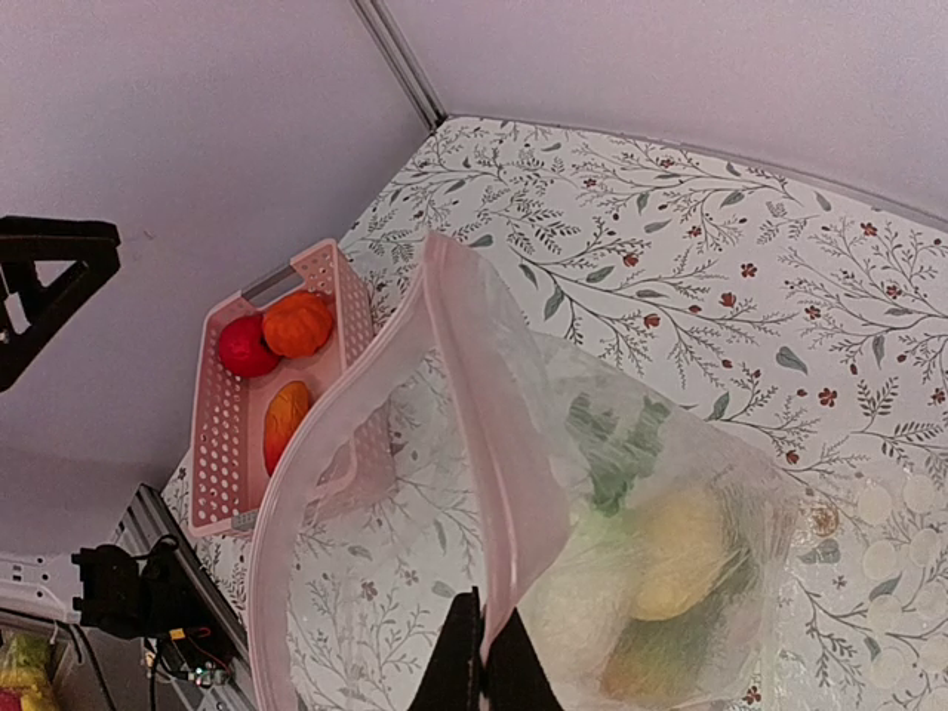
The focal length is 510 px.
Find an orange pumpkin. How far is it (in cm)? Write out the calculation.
Position in the image: (298, 322)
Edge pixels: (272, 351), (322, 300)
Size in pixels = sqrt((322 - 272)^2 + (351 - 300)^2) = 71 px
Physical size ≈ 8.2 cm
Depth = focal length * physical size / size in pixels = 510 * 8.2 / 71 = 58.9 cm
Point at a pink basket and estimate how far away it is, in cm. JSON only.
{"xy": [231, 480], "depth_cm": 50.0}
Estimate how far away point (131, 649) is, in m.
0.467
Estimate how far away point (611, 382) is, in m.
0.420
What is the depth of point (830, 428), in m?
0.328
